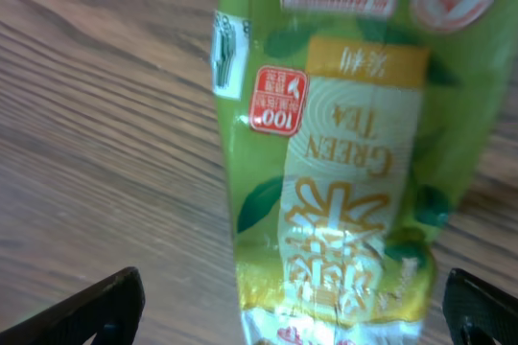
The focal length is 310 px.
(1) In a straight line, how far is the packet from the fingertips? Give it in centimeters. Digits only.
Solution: 6.2
